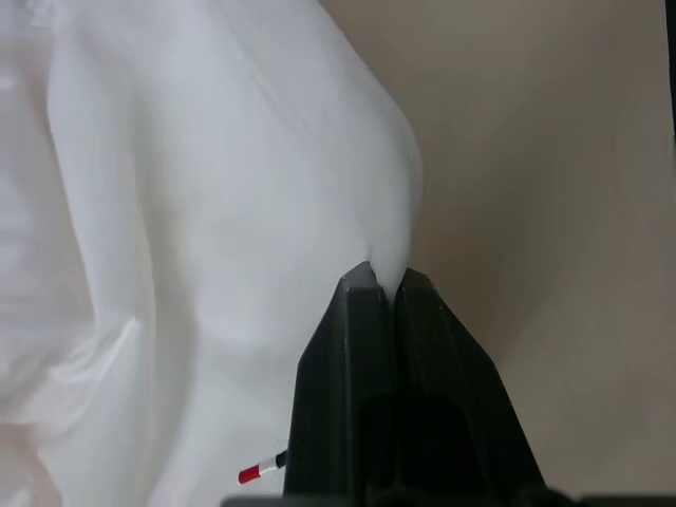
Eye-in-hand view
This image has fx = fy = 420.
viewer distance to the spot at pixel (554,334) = 12.6 cm
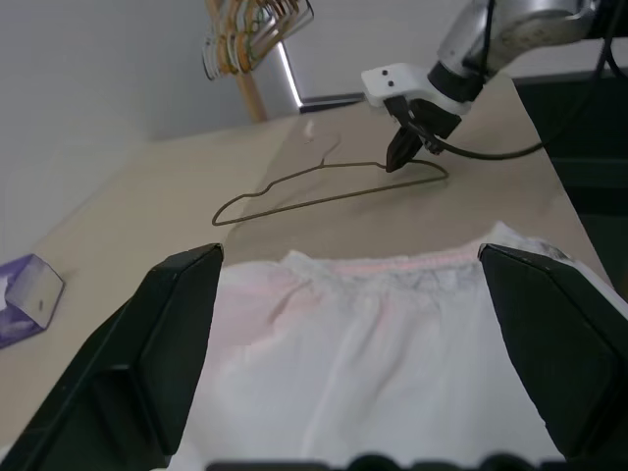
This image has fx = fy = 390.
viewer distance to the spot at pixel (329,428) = 24.7 cm
